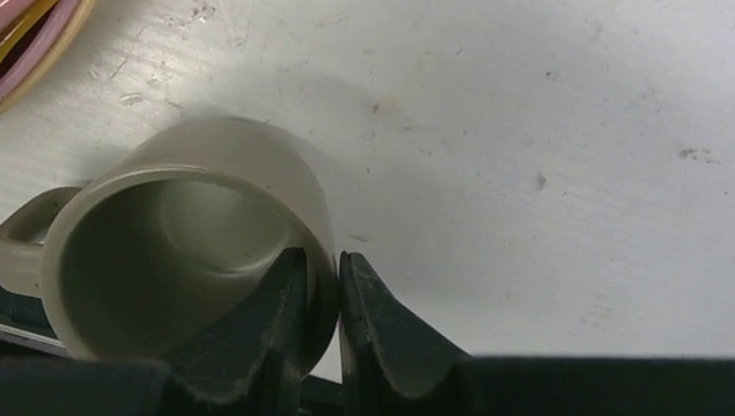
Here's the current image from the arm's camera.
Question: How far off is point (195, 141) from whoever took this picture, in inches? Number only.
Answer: 5.4

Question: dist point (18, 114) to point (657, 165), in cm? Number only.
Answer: 19.0

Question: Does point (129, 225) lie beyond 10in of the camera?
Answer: no

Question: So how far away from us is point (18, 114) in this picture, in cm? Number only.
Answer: 16.2

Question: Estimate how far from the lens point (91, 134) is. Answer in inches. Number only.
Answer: 6.6

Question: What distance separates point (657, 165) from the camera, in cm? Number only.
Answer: 18.2

